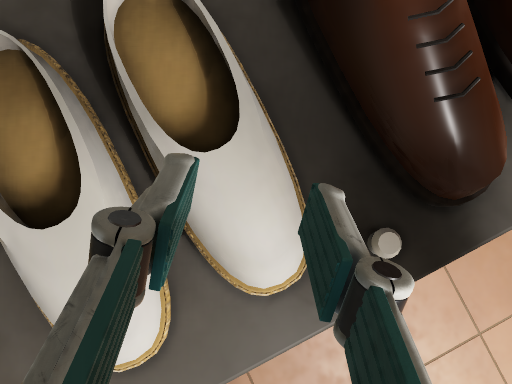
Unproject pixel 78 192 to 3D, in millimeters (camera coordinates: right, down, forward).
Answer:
(-124, 0, 320)

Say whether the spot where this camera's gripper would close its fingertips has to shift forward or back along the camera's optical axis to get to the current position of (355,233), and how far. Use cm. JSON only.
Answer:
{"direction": "back", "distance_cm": 2.1}

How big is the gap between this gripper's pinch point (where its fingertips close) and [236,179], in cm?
12.6

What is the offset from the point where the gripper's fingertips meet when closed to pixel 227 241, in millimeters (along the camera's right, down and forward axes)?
(-17, 23, 128)

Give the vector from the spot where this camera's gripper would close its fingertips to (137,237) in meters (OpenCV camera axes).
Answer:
(-0.029, 0.003, -0.053)

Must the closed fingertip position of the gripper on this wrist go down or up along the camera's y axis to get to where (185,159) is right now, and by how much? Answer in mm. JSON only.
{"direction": "up", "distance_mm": 21}

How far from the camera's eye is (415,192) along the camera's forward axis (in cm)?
34.1

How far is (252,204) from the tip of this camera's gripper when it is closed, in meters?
0.124

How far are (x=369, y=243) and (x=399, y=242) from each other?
25 mm

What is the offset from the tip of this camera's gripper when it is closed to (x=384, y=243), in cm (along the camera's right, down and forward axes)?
(9.3, 2.7, 15.2)

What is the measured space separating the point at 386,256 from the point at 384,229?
1.9 cm

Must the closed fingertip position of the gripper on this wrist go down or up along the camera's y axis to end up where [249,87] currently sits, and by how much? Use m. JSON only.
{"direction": "up", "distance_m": 0.079}

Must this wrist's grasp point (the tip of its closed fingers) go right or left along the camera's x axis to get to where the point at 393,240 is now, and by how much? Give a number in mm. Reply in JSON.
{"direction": "right", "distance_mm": 100}

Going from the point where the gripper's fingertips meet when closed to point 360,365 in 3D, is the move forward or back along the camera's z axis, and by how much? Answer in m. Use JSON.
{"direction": "back", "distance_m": 0.055}

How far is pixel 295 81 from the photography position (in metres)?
0.357

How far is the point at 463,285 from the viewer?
1.242 m

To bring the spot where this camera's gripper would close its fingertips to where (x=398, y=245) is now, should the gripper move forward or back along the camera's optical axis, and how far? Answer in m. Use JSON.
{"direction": "forward", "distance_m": 0.153}

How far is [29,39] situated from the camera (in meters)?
0.346

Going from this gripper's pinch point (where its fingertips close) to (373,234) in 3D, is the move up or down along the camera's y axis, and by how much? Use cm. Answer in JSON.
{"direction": "down", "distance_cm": 2.3}

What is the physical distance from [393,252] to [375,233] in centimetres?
1.8
